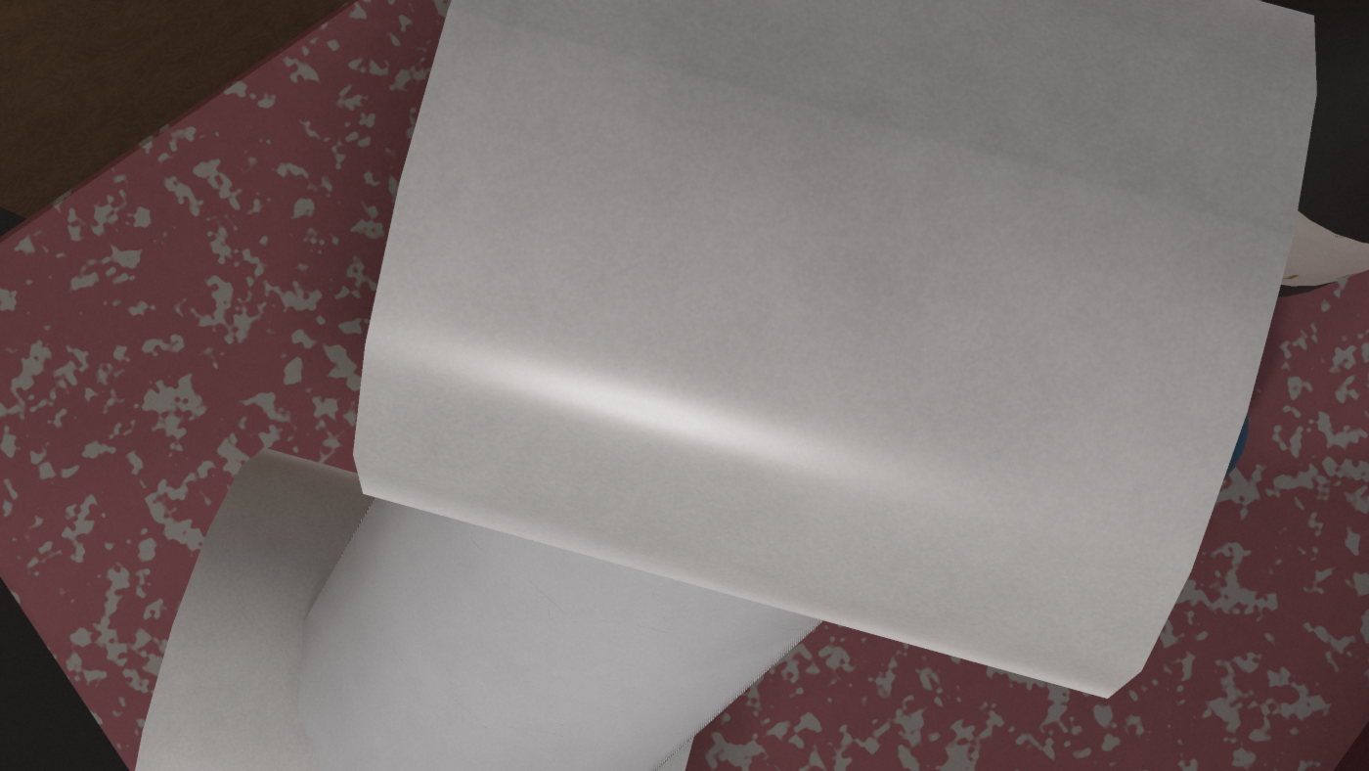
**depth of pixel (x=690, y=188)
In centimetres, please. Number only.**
35.7

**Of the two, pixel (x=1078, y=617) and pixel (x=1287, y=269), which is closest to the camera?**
pixel (x=1078, y=617)

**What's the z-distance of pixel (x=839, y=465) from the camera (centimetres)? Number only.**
36.5

